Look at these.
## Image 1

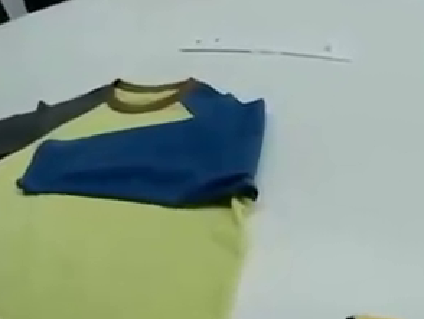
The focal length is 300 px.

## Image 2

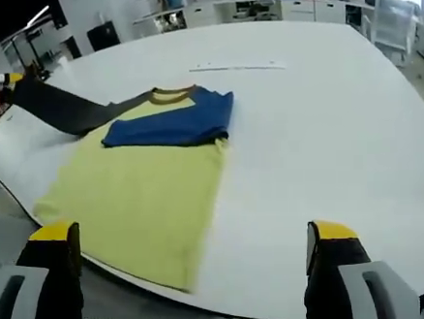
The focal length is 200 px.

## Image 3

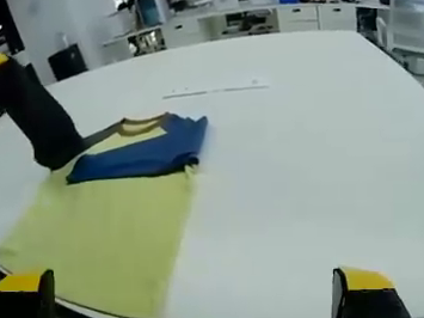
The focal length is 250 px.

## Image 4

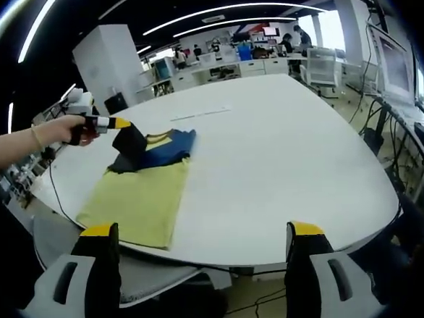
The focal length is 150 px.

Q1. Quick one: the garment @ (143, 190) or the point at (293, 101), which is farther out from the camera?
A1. The point at (293, 101)

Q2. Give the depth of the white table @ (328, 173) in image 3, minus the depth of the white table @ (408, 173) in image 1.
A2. 6.4 cm

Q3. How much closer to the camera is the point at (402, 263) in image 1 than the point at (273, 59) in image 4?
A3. 166.1 cm

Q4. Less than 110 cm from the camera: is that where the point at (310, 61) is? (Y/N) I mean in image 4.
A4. N

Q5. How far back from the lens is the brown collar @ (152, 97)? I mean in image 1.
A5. 41.8 cm

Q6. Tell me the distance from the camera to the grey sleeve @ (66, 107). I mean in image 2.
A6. 44.0 cm

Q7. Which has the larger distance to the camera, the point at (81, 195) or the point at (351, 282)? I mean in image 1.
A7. The point at (81, 195)

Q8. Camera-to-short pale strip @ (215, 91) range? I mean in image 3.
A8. 65.0 cm

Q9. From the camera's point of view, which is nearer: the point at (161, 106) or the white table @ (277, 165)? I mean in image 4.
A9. The white table @ (277, 165)

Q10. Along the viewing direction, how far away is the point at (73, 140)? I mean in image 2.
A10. 47.2 cm

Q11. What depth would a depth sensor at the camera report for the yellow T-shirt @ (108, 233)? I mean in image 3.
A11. 33.9 cm

